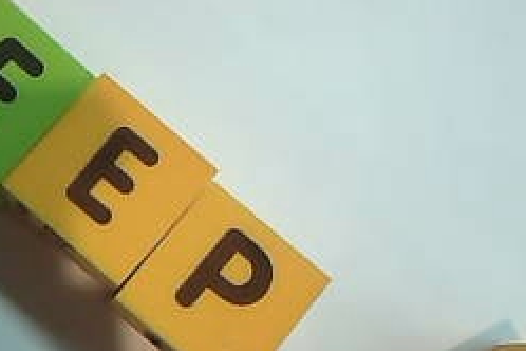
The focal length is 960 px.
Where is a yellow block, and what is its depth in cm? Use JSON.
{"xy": [220, 290], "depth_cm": 30.4}
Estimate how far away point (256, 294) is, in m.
0.30
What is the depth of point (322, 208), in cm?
36.2
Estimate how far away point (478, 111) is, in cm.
37.3
